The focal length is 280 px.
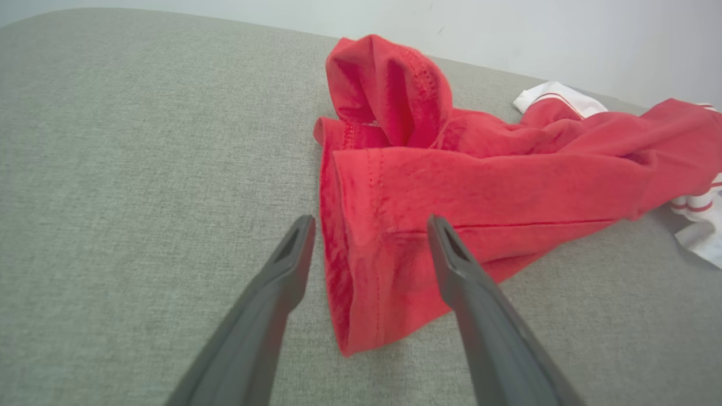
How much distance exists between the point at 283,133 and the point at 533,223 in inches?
6.29

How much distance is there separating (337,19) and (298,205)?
508mm

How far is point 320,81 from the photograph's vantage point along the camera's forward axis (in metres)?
0.246

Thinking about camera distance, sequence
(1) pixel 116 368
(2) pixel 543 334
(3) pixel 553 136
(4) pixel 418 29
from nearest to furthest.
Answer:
(1) pixel 116 368, (2) pixel 543 334, (3) pixel 553 136, (4) pixel 418 29

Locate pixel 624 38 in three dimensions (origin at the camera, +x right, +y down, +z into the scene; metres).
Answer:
(0.574, -0.361, 0.586)

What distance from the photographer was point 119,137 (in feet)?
0.536

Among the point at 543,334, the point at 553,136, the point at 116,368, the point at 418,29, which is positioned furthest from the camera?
the point at 418,29

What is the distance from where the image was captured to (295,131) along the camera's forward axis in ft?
0.632

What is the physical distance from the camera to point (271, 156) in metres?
0.173

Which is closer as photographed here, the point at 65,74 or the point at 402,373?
the point at 402,373

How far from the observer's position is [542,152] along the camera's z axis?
6.94 inches

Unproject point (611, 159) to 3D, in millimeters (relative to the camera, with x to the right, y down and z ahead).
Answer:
(149, -26, 161)

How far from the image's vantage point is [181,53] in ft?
0.805

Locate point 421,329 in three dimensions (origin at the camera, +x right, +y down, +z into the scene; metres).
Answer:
(0.029, 0.060, 0.128)

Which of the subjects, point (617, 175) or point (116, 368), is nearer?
point (116, 368)

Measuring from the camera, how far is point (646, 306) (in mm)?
162

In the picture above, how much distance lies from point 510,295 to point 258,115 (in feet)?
0.641

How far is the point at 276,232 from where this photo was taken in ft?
0.470

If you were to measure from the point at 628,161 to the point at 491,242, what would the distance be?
0.115 meters

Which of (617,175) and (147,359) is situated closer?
(147,359)

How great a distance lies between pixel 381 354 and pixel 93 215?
153 millimetres

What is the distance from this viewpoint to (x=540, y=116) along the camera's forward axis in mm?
233

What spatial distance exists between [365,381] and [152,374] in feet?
0.275
